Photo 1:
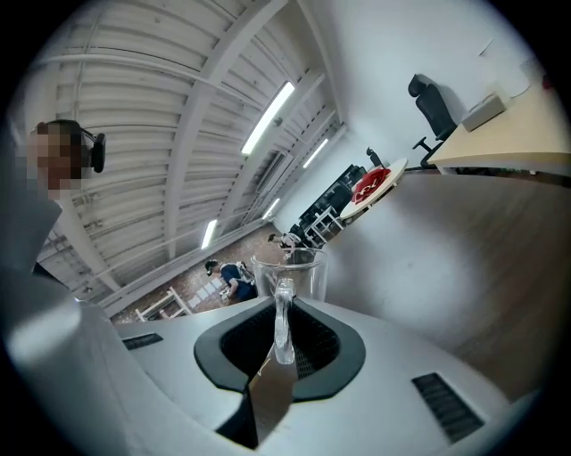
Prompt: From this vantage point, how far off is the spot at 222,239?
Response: About 482 cm

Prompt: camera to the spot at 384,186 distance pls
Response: About 108 cm

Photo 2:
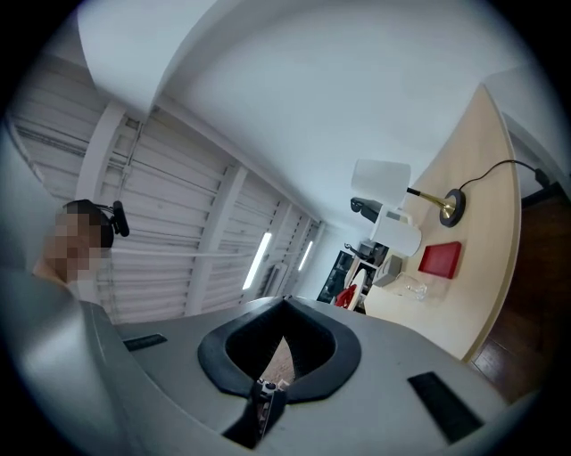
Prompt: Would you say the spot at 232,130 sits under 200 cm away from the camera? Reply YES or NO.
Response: YES

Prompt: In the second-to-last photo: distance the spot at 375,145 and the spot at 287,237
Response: About 426 cm

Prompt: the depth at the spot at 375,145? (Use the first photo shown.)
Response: About 362 cm

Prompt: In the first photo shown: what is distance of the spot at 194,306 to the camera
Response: About 326 cm

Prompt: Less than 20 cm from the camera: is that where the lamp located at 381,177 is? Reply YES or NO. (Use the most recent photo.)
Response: NO

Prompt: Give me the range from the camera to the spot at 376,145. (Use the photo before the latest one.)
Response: About 358 cm

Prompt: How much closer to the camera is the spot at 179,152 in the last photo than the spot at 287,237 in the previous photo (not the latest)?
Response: 226 cm

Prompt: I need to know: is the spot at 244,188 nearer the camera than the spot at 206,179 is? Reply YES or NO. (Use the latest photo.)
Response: NO

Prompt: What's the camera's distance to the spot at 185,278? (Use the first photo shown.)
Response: About 357 cm

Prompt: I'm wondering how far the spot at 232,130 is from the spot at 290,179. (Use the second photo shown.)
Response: About 118 cm

